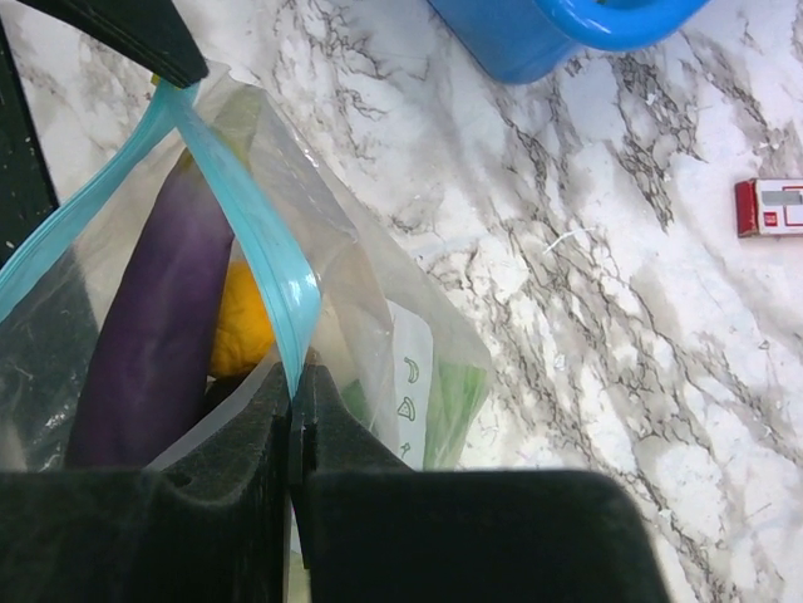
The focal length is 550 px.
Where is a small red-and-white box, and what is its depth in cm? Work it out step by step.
Pixel: (781, 206)
Edges: (794, 180), (794, 234)
Size in pixels = 234 - 180 = 54 px
Actual size ≈ 3.6 cm
Distance = focal length × actual size / size in pixels = 550 × 3.6 / 54 = 36.7 cm
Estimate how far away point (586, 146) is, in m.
0.365
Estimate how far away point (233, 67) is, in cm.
35.2
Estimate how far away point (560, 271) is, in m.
0.359
